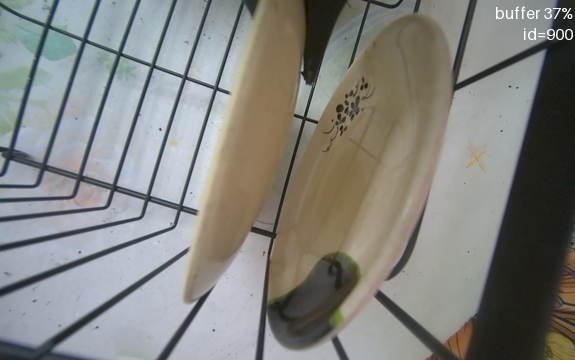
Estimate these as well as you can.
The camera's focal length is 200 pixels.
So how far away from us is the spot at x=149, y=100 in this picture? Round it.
As far as I can tell, the spot at x=149, y=100 is 18 centimetres from the camera.

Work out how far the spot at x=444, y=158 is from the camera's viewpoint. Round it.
The spot at x=444, y=158 sits 21 centimetres from the camera.

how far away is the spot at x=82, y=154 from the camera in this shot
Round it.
The range from the camera to the spot at x=82, y=154 is 18 centimetres.

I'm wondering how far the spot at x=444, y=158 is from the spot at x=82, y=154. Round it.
The spot at x=444, y=158 lies at a distance from the spot at x=82, y=154 of about 35 centimetres.

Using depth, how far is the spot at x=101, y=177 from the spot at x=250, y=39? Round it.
Measured point to point, the spot at x=101, y=177 and the spot at x=250, y=39 are 20 centimetres apart.

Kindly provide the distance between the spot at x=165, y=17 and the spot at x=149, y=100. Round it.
The straight-line distance between the spot at x=165, y=17 and the spot at x=149, y=100 is 7 centimetres.

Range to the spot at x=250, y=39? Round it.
As far as I can tell, the spot at x=250, y=39 is 5 centimetres from the camera.

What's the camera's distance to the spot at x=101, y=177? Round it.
The camera sees the spot at x=101, y=177 at a depth of 18 centimetres.

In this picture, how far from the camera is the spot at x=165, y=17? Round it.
The z-distance from the camera to the spot at x=165, y=17 is 19 centimetres.

